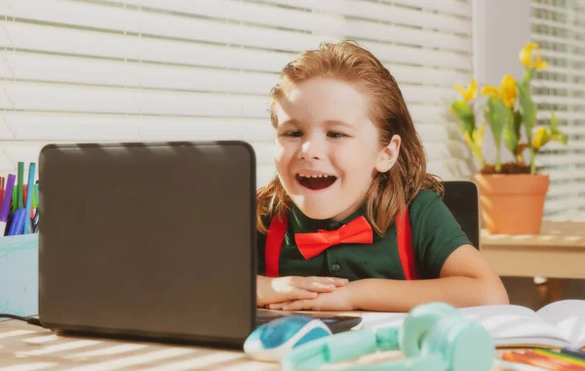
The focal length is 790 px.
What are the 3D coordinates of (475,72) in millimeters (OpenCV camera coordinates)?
(650, -400, 2791)

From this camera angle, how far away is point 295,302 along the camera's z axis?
1.04 metres

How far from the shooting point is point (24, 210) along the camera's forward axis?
3.67 ft

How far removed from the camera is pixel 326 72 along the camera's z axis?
1.18 m

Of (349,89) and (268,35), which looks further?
(268,35)

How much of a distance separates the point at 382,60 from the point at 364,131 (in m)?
1.25

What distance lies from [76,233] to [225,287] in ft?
0.67

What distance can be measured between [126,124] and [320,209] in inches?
25.9

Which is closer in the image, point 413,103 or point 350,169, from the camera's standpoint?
point 350,169

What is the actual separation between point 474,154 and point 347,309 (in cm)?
160

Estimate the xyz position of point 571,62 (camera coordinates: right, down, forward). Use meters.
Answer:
(1.08, -0.47, 3.03)

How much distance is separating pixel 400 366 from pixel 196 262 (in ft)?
0.97

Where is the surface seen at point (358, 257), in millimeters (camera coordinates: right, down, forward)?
(103, 112, 1228)

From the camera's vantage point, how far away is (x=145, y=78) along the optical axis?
1715 millimetres

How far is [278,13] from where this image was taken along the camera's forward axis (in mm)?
2041

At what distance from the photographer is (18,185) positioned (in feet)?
3.72

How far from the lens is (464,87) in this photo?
2.77 metres

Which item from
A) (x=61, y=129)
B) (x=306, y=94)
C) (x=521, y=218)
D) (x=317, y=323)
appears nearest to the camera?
(x=317, y=323)

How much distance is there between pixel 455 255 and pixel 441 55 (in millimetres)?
1580

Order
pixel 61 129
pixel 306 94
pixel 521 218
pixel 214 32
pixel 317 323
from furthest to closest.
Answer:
pixel 521 218 → pixel 214 32 → pixel 61 129 → pixel 306 94 → pixel 317 323

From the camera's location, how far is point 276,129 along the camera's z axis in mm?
1182

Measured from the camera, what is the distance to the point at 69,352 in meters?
0.80

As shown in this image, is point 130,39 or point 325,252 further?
point 130,39
